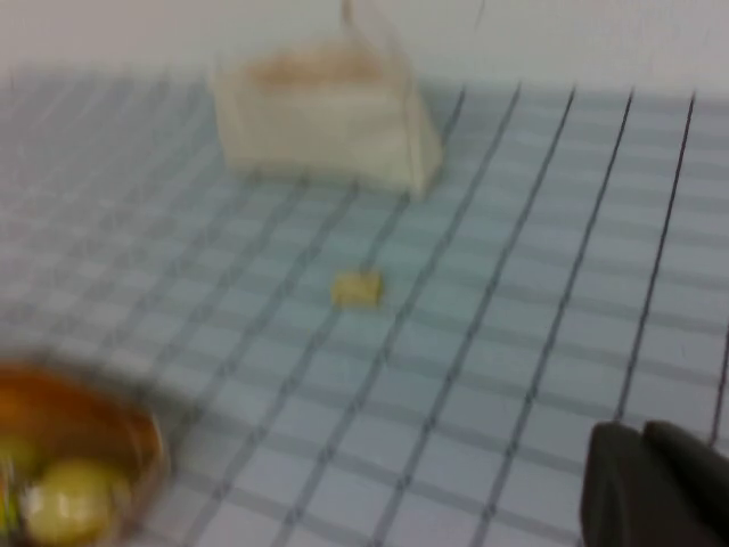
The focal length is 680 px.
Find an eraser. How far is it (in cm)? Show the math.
Pixel: (355, 288)
Edge pixels: (330, 288), (384, 288)
Size in pixels = 384 - 330 = 54 px
Real size ≈ 4.0 cm
Distance from the camera = focal length * real size / size in pixels = 680 * 4.0 / 54 = 50.4 cm
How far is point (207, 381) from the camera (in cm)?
46.8
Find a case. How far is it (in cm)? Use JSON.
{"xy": [324, 120], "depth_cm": 53.6}
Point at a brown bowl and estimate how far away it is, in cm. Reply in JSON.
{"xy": [81, 451], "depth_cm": 43.0}
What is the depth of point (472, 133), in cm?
61.6
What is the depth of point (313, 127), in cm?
54.7
